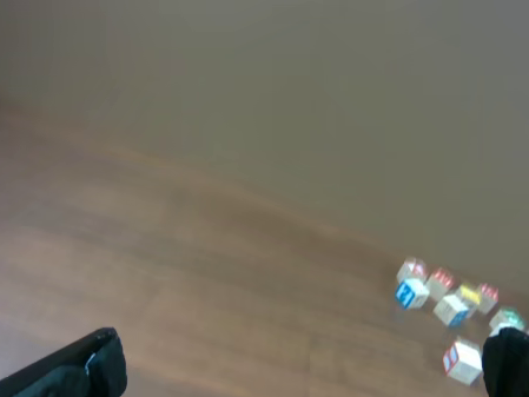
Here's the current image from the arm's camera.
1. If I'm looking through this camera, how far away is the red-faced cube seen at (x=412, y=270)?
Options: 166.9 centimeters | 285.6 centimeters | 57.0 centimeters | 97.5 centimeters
57.0 centimeters
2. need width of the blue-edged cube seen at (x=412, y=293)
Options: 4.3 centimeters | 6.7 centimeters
4.3 centimeters
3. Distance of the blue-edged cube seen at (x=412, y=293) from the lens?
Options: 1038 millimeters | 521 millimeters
521 millimeters
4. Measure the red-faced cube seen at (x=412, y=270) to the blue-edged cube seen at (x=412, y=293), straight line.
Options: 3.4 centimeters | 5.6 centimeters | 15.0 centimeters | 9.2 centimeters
5.6 centimeters
